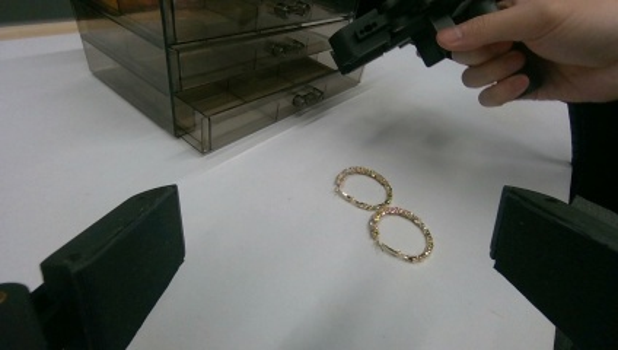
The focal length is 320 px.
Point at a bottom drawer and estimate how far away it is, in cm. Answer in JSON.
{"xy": [248, 107], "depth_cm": 25.3}
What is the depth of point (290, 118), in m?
0.296
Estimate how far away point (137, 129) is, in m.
0.245
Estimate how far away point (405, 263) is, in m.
0.197
